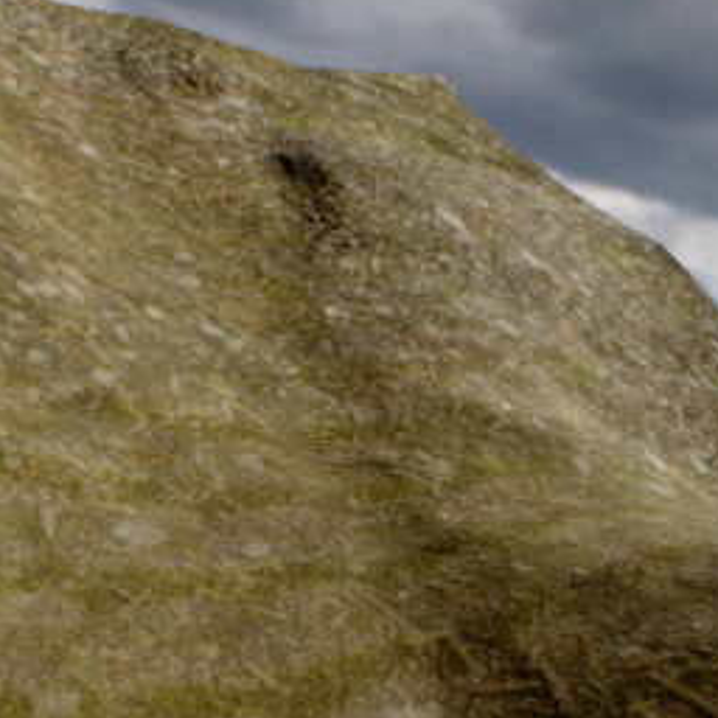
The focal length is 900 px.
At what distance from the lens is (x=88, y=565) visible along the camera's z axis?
17398mm

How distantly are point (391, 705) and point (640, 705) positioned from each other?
4521mm

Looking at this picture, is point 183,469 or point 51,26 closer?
point 183,469

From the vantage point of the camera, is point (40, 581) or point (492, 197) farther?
point (492, 197)

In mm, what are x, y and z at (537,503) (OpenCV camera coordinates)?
(4650, 3810, 22797)

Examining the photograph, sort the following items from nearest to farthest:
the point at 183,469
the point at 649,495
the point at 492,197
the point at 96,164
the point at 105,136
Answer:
1. the point at 183,469
2. the point at 649,495
3. the point at 96,164
4. the point at 105,136
5. the point at 492,197

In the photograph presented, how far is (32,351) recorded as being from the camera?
73.3ft

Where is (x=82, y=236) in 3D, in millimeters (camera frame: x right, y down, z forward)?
(-8634, -3680, 29301)

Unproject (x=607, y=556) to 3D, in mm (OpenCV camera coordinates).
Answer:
(5572, 4466, 19457)

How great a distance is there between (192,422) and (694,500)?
605 inches

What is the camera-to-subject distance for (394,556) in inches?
808

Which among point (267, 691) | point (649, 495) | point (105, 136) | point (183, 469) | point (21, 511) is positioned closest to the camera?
point (267, 691)

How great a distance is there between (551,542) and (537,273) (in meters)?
23.2

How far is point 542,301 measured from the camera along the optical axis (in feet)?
130

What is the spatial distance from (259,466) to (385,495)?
3.31m

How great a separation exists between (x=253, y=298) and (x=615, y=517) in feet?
50.1

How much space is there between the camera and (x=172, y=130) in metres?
42.1

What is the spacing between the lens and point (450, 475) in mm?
23921

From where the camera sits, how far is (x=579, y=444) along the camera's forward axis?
27.2m

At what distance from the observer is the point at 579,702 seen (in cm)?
1564

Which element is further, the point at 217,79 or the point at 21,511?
the point at 217,79

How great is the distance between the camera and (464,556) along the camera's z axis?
20182 millimetres

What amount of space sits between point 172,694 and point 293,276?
788 inches
